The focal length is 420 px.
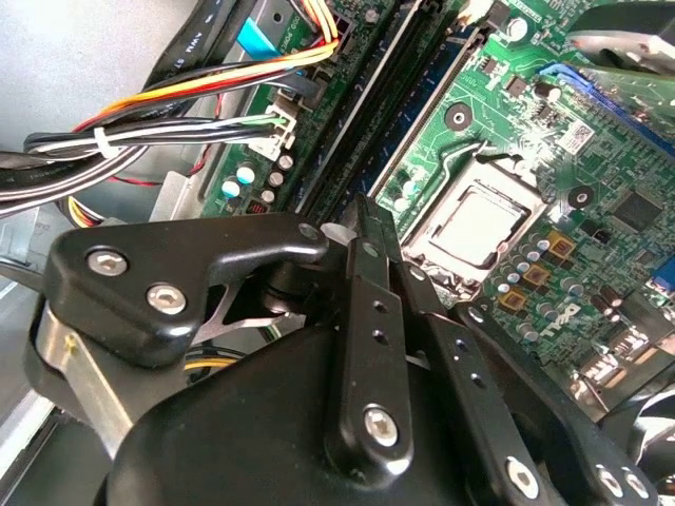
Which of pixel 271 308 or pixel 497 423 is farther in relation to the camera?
pixel 271 308

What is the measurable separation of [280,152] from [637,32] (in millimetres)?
124

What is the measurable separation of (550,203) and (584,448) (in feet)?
0.459

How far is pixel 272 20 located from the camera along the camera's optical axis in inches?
6.55

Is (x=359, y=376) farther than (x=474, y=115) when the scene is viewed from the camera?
No

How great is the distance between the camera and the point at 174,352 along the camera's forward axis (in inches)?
2.85

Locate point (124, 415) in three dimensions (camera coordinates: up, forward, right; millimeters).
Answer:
(-25, 63, -32)

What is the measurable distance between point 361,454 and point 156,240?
5.7 centimetres

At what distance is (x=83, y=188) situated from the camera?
13.6 cm

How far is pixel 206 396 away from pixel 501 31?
0.556 feet

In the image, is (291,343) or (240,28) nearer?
(291,343)

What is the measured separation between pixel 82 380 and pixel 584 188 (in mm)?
210

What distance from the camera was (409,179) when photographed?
191 mm

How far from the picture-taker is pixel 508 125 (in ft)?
0.595

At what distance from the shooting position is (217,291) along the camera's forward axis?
0.326 ft

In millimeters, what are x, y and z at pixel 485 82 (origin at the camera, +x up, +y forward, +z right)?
(69, 172, 62)

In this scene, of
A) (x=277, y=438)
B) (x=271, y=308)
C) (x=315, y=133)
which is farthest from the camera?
(x=315, y=133)

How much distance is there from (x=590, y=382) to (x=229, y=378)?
0.257 meters

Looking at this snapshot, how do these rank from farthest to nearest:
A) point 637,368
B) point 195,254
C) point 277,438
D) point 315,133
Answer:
point 637,368 > point 315,133 > point 195,254 > point 277,438

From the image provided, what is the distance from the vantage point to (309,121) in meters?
0.171

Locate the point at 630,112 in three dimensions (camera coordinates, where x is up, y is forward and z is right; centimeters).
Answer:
(5.4, 16.2, 11.6)

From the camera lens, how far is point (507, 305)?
0.221m

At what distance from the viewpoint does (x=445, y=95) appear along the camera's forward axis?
173 mm
